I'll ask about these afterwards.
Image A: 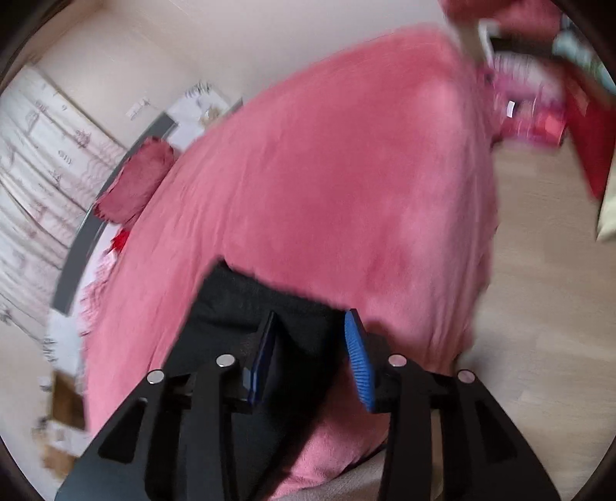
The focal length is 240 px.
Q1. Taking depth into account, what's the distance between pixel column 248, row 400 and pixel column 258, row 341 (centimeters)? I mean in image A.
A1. 3 cm

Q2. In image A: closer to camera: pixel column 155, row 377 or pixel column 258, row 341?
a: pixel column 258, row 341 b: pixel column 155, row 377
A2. b: pixel column 155, row 377

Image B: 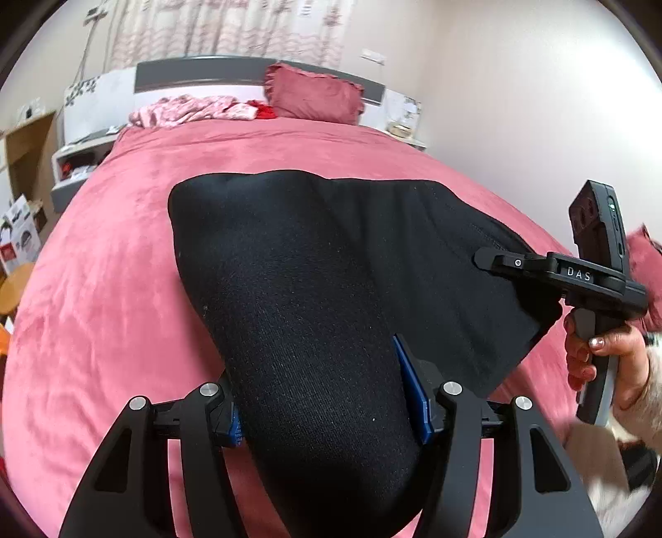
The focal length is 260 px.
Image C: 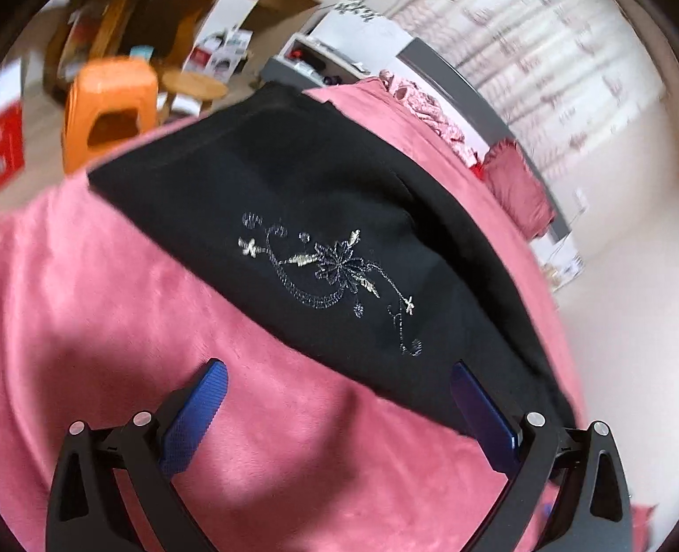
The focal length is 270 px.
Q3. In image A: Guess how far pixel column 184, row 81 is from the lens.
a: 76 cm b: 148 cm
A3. b: 148 cm

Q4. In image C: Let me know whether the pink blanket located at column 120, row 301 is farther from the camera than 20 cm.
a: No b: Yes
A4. a: No

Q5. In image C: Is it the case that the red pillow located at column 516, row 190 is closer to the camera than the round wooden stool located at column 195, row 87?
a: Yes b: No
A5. b: No

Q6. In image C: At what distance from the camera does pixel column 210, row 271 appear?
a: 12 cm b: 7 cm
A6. a: 12 cm

